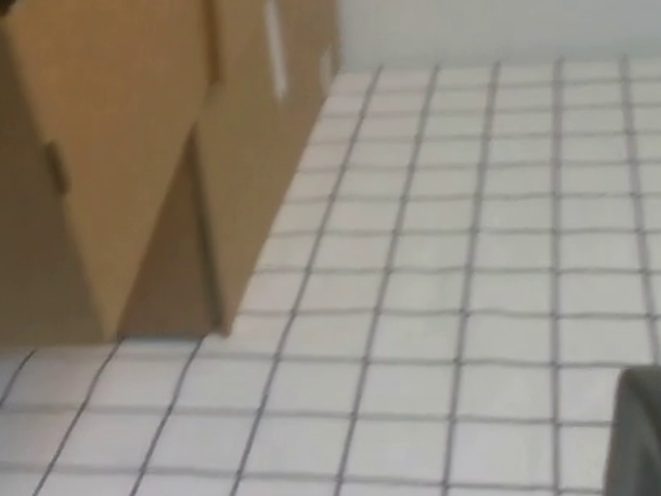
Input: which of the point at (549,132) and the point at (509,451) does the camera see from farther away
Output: The point at (549,132).
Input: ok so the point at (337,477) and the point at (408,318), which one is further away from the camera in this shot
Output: The point at (408,318).
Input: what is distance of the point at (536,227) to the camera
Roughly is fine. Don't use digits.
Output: Five hundred fifty-nine millimetres.
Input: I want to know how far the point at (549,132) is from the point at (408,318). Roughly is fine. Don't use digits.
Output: Two hundred fourteen millimetres.
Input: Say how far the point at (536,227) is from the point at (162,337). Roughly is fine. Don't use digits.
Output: Two hundred twenty-one millimetres.
